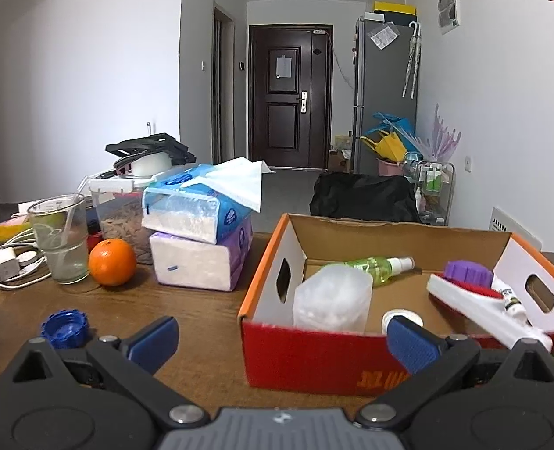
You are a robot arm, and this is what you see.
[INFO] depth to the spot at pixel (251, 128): 462.7 cm
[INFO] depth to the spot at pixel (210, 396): 23.2 cm
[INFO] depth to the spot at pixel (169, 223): 36.1 cm
